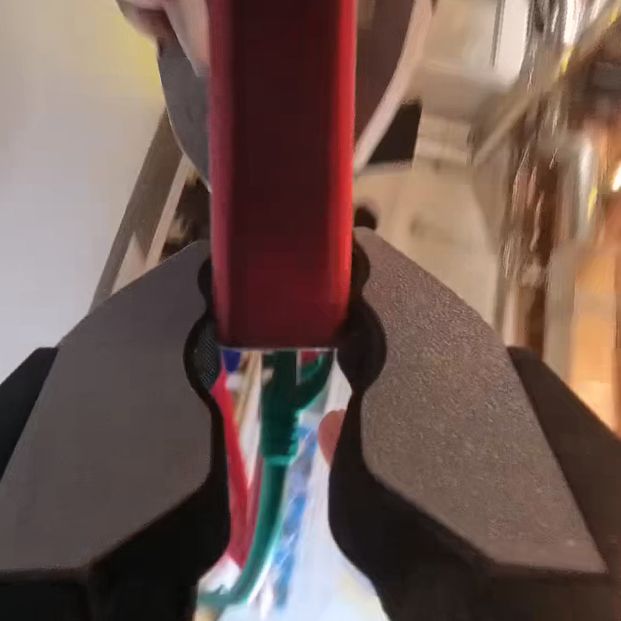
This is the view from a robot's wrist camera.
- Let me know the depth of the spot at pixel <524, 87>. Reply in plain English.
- As far as I can tell, the spot at pixel <524, 87> is 476.3 cm from the camera.
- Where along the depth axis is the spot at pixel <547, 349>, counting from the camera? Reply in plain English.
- From the viewpoint of this photo, the spot at pixel <547, 349> is 372.4 cm away.
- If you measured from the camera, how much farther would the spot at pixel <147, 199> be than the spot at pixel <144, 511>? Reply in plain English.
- Along the viewing axis, the spot at pixel <147, 199> lies beyond the spot at pixel <144, 511> by 50.4 cm.
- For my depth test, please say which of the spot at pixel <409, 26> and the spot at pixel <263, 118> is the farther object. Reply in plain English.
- Comparing the spot at pixel <409, 26> with the spot at pixel <263, 118>, the object at greater depth is the spot at pixel <409, 26>.
